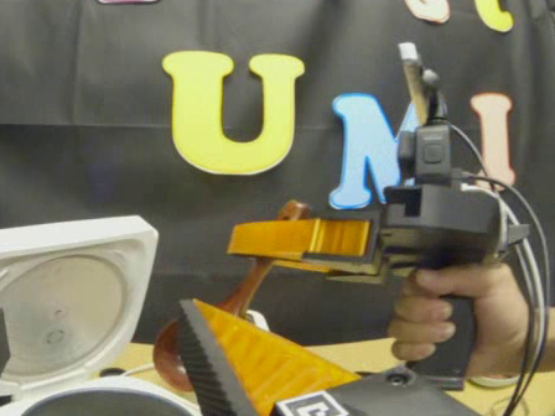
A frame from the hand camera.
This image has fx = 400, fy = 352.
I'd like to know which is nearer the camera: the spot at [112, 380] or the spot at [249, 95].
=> the spot at [112, 380]
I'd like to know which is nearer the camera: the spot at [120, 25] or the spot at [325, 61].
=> the spot at [120, 25]
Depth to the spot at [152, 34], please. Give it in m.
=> about 0.893 m
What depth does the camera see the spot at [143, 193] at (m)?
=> about 0.934 m
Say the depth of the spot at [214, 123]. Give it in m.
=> about 0.956 m
